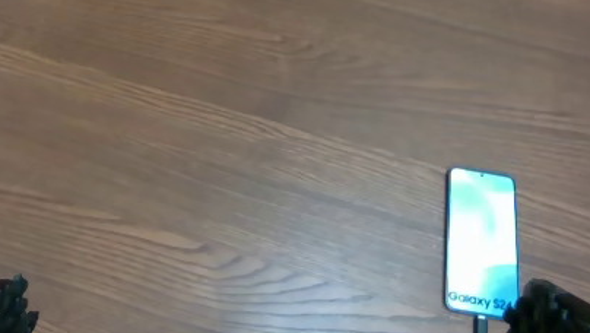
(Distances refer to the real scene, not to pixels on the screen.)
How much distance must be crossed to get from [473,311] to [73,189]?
444mm

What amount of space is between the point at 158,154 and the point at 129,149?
34mm

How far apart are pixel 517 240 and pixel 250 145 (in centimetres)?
31.4

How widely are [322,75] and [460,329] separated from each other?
323mm

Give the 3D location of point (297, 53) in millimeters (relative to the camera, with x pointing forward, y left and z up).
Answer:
(603, -2, 145)

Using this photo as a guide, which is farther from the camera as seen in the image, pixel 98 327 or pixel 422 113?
pixel 422 113

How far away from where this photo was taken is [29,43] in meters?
0.57

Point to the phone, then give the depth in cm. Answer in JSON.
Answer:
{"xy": [481, 240], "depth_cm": 53.7}

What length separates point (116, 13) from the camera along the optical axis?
0.59 meters

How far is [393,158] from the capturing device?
1.856 feet

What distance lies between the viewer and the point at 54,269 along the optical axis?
0.48 meters

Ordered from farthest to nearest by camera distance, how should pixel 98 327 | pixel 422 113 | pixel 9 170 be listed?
pixel 422 113, pixel 9 170, pixel 98 327

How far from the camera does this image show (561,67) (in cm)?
63.8

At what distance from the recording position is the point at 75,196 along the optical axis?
50.6 cm

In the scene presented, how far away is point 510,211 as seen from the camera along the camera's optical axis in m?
0.55

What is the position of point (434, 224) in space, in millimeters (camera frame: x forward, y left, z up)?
(543, -153, -63)

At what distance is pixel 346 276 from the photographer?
20.15 inches

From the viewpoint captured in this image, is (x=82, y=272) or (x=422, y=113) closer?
(x=82, y=272)
